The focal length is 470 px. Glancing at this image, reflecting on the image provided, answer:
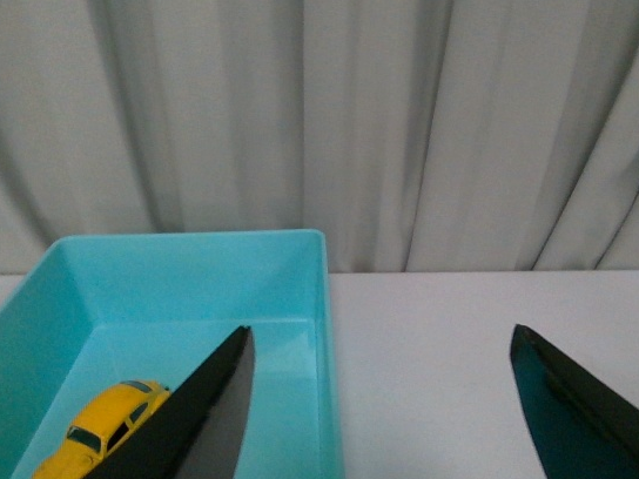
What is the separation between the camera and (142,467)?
0.206 ft

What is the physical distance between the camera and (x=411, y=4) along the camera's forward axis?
0.375 metres

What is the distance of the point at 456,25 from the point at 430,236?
0.218 meters

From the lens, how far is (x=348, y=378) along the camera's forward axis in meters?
0.419

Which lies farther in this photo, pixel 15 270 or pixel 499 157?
pixel 15 270

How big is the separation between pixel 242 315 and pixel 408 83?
271mm

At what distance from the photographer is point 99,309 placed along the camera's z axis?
462 mm

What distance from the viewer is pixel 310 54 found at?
1.265 ft

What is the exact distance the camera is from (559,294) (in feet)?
1.687

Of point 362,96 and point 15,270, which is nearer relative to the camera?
point 362,96

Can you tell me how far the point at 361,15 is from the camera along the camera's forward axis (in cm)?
37.2

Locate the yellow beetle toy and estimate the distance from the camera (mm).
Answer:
(98, 436), 320 mm

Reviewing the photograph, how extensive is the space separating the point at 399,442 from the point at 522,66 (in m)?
0.327

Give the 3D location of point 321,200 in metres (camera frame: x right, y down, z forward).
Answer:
(0.002, -0.040, 0.475)

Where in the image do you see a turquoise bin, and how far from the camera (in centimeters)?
(327, 330), 31.7 centimeters

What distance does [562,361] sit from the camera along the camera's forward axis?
0.085m

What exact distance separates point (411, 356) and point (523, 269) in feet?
0.676

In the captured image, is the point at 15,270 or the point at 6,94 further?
the point at 15,270

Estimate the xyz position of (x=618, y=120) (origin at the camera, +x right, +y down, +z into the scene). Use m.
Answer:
(0.280, -0.112, 0.426)
